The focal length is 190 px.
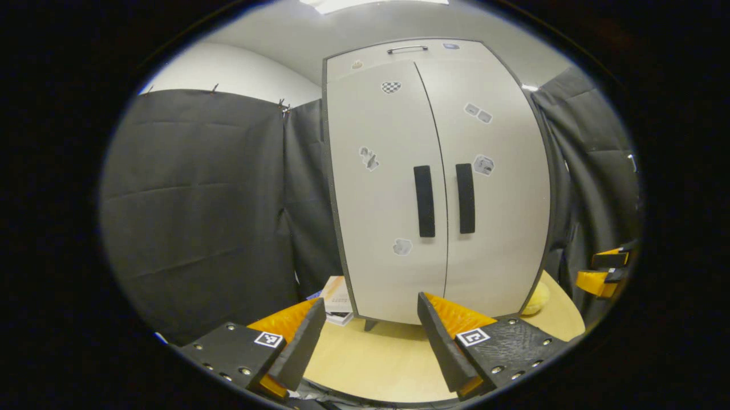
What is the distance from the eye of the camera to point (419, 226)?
342mm

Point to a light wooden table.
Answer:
(382,359)

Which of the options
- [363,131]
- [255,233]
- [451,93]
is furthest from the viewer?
[255,233]

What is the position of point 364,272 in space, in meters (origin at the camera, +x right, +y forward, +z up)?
(-0.004, 0.450, -0.195)

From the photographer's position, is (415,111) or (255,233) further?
(255,233)

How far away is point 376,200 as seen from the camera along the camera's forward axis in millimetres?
404

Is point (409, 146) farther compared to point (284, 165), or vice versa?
point (284, 165)

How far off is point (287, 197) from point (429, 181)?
1.029m

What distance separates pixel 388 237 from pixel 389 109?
0.332 m

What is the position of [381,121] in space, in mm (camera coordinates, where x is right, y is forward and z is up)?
(35, 367, 218)

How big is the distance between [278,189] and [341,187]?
823 millimetres

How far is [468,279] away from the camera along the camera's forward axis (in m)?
0.326

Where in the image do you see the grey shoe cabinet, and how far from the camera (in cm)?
(439, 188), 33.1 cm

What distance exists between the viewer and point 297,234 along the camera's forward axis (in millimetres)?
1109

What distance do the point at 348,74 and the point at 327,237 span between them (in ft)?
3.212

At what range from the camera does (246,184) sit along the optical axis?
0.887 metres

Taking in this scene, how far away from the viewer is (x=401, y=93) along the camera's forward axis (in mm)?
333

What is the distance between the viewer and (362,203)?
1.383ft

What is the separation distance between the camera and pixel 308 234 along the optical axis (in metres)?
1.106
